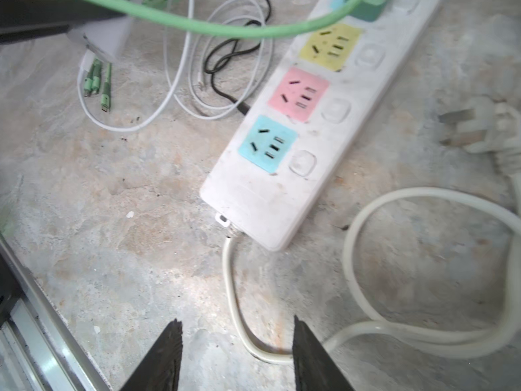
> Where would the green plug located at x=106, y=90 land, top or bottom, once the image is given a quarter-turn counterclockwise?
Bottom.
> If a depth cutoff kept only the closer of the green plug and the white power strip, would the green plug be cut out?
Yes.
> Which would be the incorrect pick if the instruction was 'take the one on the right in this view', the white power strip or the green plug?
The green plug.
> If the green plug were picked up and set down right beside the white power strip, would it have moved mostly toward the camera or away from the camera?
Toward the camera.
